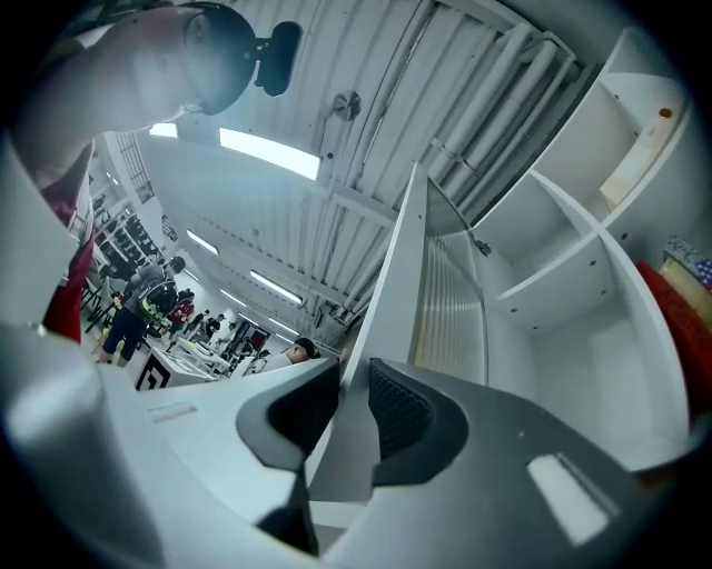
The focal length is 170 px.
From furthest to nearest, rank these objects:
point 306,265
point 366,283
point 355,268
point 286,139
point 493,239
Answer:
point 306,265
point 355,268
point 366,283
point 286,139
point 493,239

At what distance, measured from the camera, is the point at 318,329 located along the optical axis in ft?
13.913

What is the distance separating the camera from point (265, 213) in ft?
7.415

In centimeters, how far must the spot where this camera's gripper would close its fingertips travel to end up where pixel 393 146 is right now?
160.7

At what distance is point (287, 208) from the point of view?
2.051m

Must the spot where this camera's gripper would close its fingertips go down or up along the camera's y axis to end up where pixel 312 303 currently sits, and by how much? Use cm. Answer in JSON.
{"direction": "down", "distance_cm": 51.2}

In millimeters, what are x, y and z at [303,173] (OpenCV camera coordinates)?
(-447, -873, 1222)

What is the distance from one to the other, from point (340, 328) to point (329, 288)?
1070 millimetres

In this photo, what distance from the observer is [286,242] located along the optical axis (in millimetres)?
2609

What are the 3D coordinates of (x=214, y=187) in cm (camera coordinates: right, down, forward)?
(-246.5, -158.7, 215.0)

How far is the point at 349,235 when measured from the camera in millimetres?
2063

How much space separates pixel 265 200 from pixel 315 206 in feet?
2.733

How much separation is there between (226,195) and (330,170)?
6.820 ft

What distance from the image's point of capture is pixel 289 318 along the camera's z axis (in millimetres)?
4303

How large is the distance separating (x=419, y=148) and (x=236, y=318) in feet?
18.052

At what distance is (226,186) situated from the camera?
2057mm

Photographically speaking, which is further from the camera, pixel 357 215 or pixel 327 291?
pixel 327 291

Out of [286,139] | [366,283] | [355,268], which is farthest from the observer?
[355,268]

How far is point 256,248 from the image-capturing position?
306.5 centimetres

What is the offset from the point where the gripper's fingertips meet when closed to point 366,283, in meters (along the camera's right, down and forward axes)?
(0.124, 0.007, 1.977)

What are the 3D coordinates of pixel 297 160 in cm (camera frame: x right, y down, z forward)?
(-47.9, -95.5, 114.2)

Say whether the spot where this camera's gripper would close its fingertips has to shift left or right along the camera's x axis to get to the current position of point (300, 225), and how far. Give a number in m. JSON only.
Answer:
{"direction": "left", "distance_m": 0.773}

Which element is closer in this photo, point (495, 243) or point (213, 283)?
point (495, 243)

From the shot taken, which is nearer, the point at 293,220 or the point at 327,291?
the point at 293,220

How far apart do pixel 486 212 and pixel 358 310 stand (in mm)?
2049

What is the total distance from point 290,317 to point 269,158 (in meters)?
3.871

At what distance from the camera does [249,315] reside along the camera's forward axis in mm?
4311
